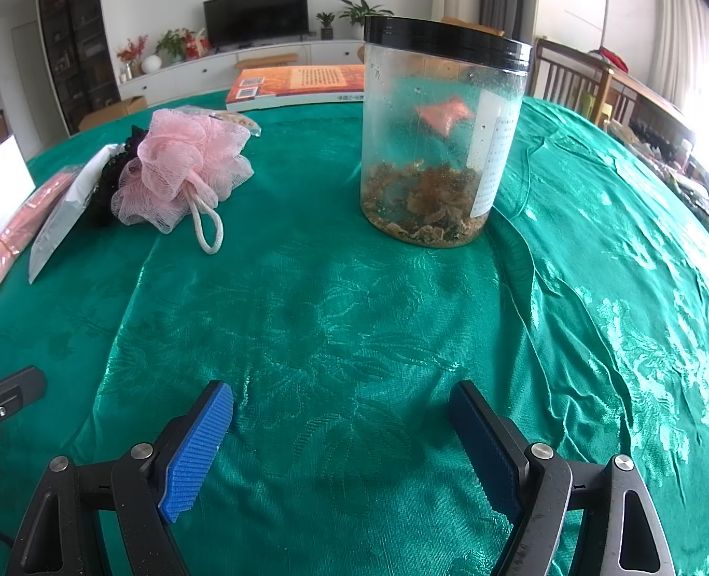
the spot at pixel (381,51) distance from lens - 111 mm
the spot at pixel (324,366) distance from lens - 123 mm
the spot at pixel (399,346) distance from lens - 129 mm
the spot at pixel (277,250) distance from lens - 167 mm
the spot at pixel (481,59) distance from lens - 96 mm
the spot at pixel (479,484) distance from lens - 91 mm
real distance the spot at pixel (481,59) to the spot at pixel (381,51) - 43 mm
